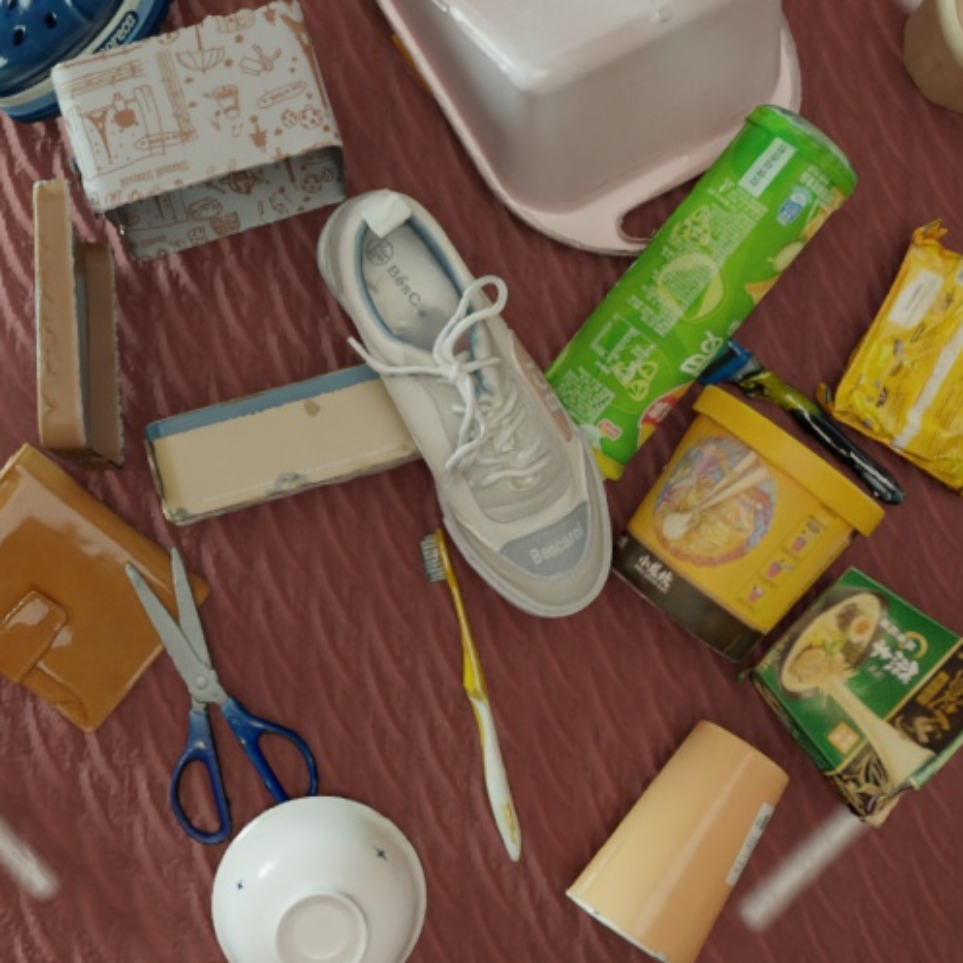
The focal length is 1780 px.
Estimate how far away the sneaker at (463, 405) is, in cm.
89.3
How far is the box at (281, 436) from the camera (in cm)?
97.0
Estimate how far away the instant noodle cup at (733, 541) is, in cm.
97.0
